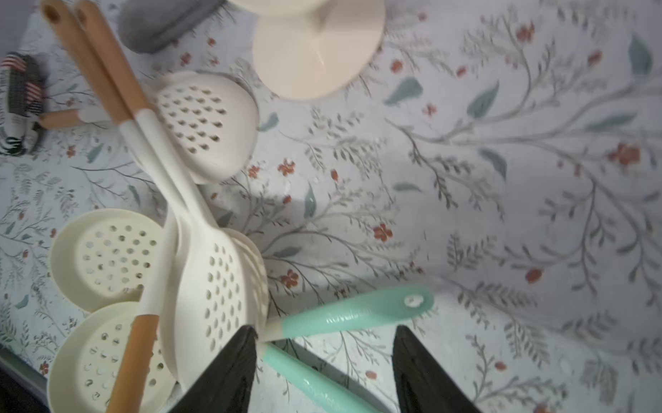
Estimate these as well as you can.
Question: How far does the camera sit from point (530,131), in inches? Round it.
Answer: 7 in

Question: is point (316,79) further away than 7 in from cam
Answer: yes

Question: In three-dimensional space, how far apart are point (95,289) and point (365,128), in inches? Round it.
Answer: 12 in

